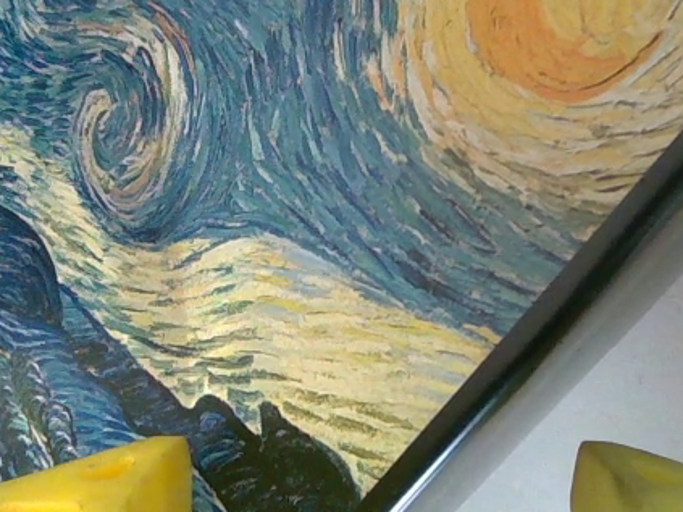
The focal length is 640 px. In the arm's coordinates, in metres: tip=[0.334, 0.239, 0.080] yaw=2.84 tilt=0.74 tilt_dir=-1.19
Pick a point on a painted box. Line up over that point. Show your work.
Painted box: at (267, 180)
Going straight down, the gripper lands at: (387, 470)
Error right in the image ~ -0.011 m
Error up in the image ~ 0.043 m
Image right, in the arm's axes = (cos(yaw), sin(yaw)) = (cos(2.84), sin(2.84)) = (-0.955, 0.297)
Image up, in the arm's axes = (-sin(yaw), cos(yaw)) = (-0.297, -0.955)
Move = error right * image right + error up * image up = -0.011 * (-0.955, 0.297) + 0.043 * (-0.297, -0.955) = (-0.002, -0.044) m
New position = tip + move = (0.334, 0.239) + (-0.002, -0.044) = (0.332, 0.195) m
Distance to move = sqrt((-0.002)**2 + (-0.044)**2) = 0.044 m
Already lined up (within 0.02 m)? 0.044 >= 0.02, so no
